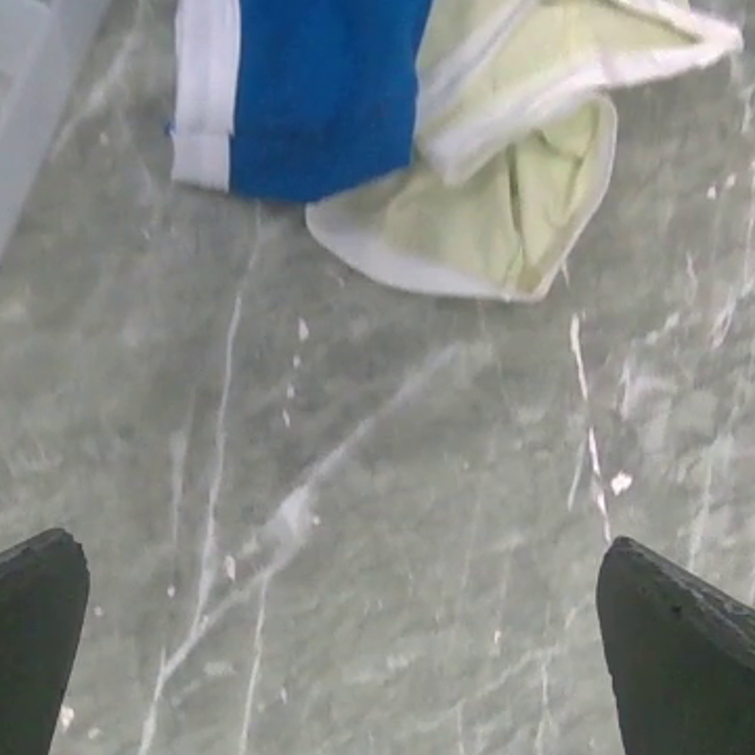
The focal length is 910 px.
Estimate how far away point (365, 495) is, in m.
0.309
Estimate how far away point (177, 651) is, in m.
0.289
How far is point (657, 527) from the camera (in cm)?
33.6
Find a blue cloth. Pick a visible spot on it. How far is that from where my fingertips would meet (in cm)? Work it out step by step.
Where the fingertips would meet: at (335, 548), depth ≈ 14.9 cm
Blue cloth: at (305, 5), depth ≈ 29.4 cm
Ahead = object depth − fingertip depth = 29.4 − 14.9 = 14.5 cm
Right of the fingertips ≈ -1.6 cm
Down from the fingertips ≈ -16.0 cm
Distance = √(ahead² + right² + down²) = √(14.5² + (-1.6)² + (-16.0)²) = 21.7 cm
